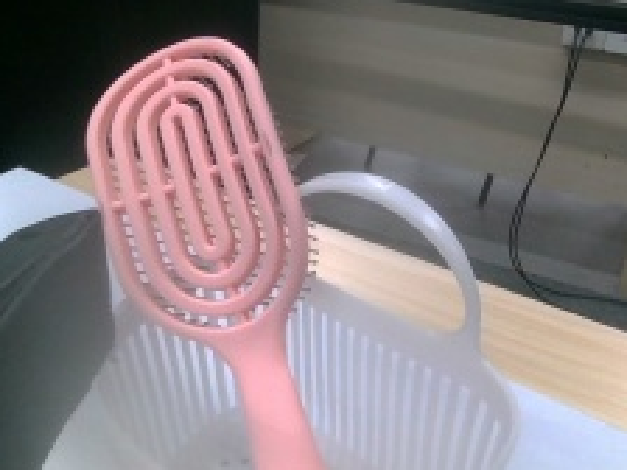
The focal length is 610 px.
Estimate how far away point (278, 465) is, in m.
0.197
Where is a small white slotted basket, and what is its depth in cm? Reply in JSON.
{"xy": [410, 404], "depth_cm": 21.9}
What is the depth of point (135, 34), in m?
1.398
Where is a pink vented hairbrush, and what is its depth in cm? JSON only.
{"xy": [200, 202], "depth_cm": 22.0}
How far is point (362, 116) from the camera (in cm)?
167.2
